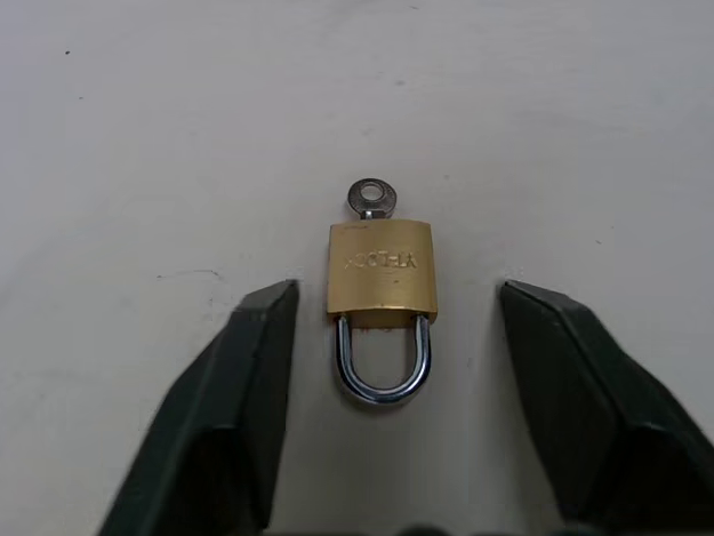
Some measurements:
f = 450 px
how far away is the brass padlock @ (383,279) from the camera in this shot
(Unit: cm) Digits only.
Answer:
9.2
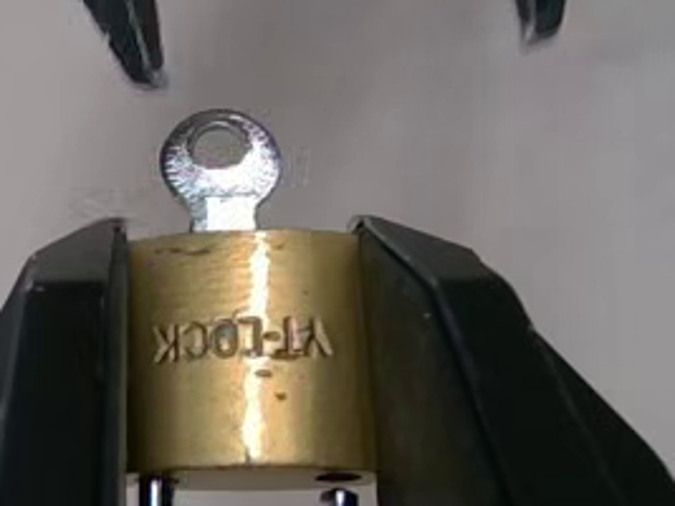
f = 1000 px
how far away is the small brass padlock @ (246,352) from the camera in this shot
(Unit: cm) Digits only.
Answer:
9.2
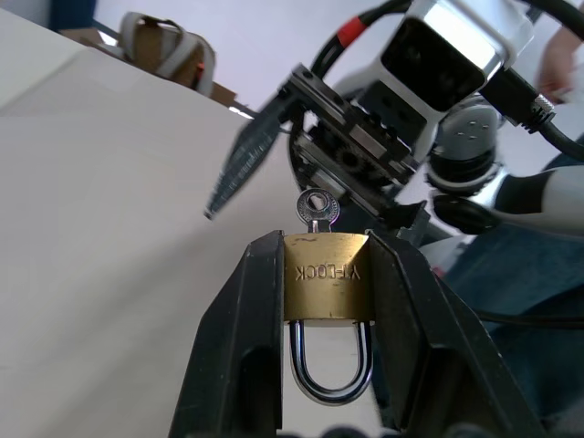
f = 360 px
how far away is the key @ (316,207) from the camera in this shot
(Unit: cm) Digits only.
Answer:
10.7
